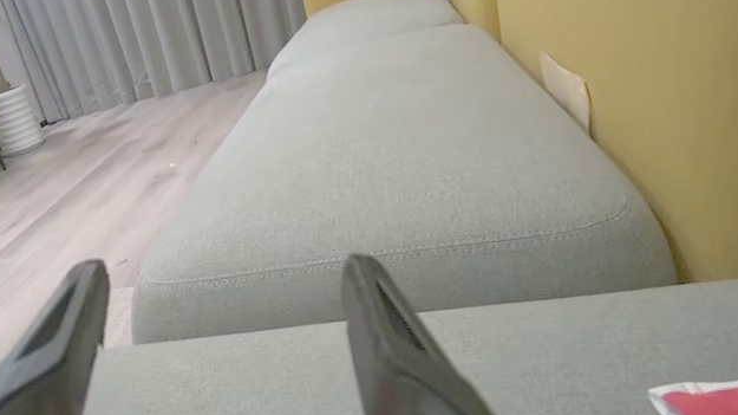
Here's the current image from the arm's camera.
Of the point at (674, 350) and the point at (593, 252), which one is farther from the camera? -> the point at (593, 252)
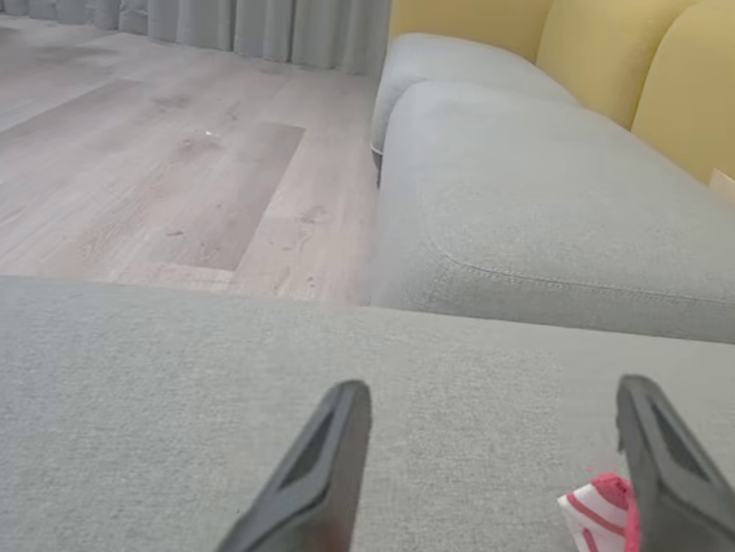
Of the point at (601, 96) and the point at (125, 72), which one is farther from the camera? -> the point at (125, 72)
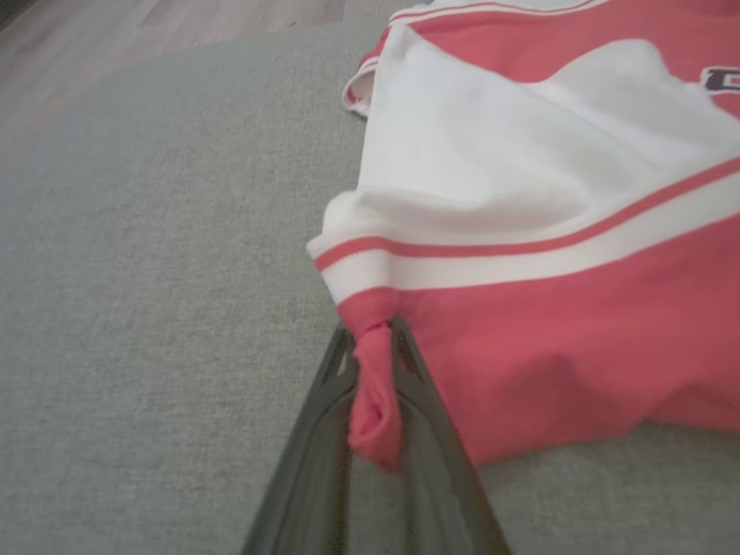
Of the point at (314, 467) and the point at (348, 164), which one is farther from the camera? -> the point at (348, 164)
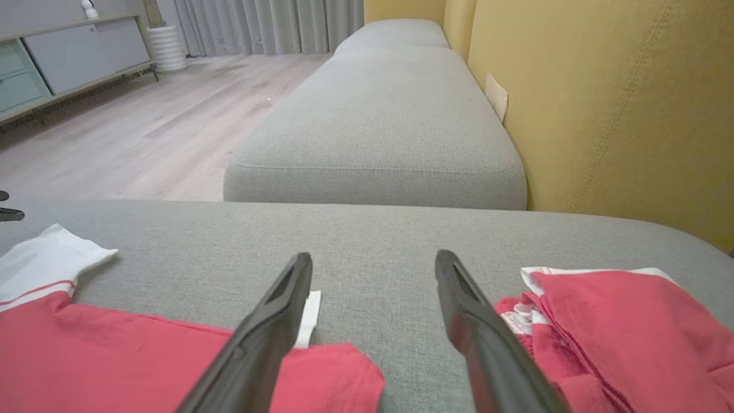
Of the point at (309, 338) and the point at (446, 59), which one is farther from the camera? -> the point at (446, 59)
